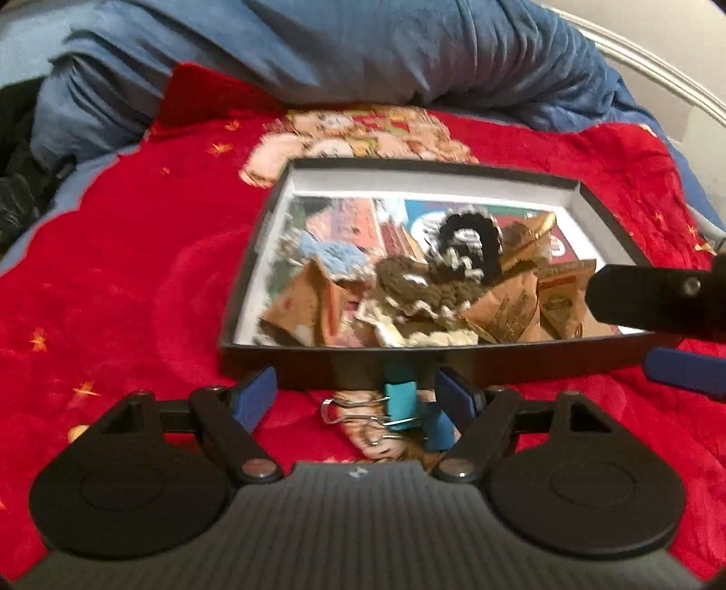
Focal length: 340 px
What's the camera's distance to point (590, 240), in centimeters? 28.9 centimeters.
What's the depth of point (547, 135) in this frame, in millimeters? About 527 millimeters from the camera.
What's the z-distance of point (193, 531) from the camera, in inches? Roughly 1.5 inches.
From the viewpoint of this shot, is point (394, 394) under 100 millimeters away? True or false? false
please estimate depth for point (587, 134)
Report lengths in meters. It's about 0.497 meters away.
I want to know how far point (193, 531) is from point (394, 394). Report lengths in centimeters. 13.9 centimeters
